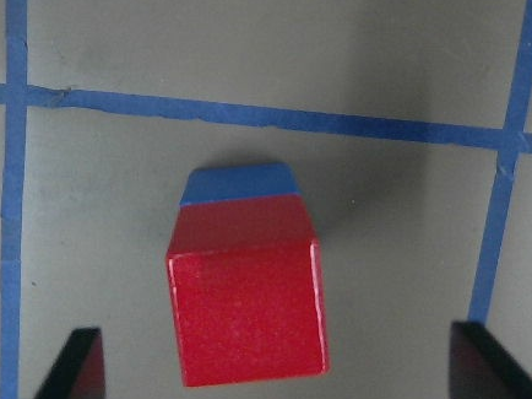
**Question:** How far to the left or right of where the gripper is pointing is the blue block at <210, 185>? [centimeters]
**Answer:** left by 2.1 centimetres

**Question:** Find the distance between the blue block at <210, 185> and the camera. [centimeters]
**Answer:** approx. 24.8 centimetres

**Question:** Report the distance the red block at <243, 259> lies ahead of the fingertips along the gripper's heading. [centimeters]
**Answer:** approx. 2.2 centimetres

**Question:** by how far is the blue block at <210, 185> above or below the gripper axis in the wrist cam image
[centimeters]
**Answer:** up by 2.4 centimetres

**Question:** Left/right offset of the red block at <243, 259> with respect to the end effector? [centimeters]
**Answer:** left by 0.8 centimetres

